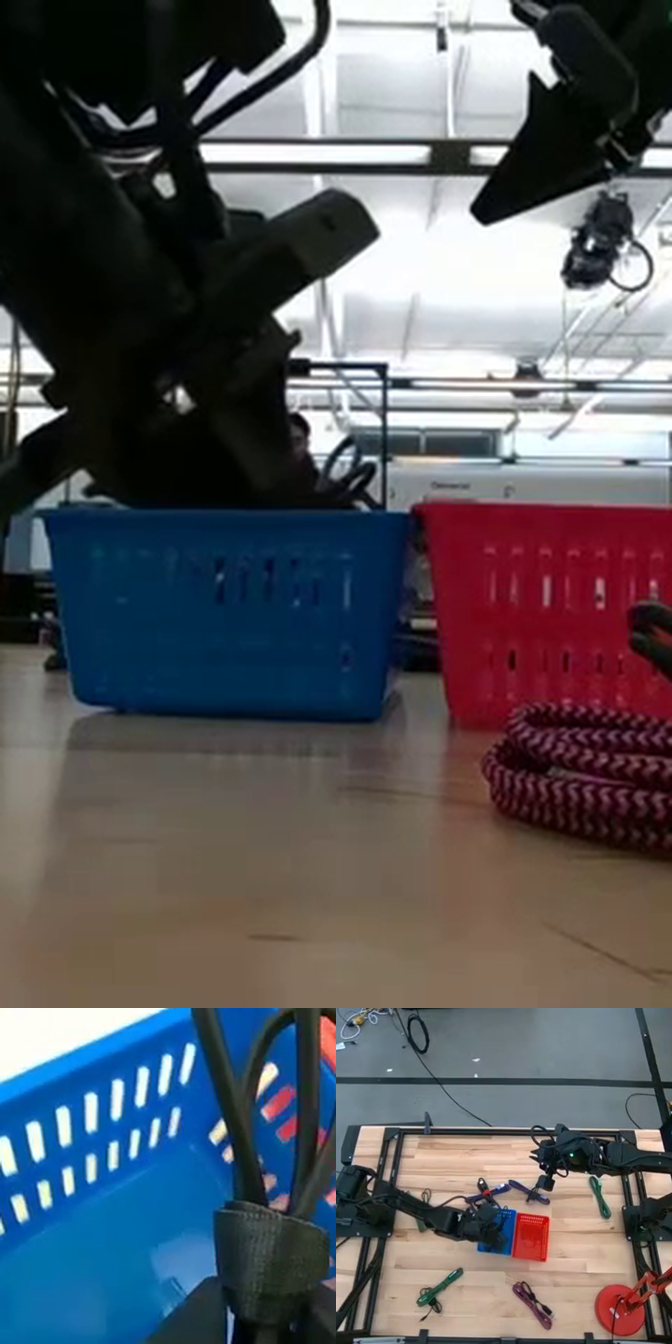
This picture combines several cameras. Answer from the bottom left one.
The segment joining the blue basket at 38,1264 and pixel 50,1038 has a length of 72 mm.
For the blue basket at 38,1264 versus pixel 148,1018, the deeper object is the blue basket at 38,1264.
The photo places pixel 27,1209 at a depth of 138 mm.
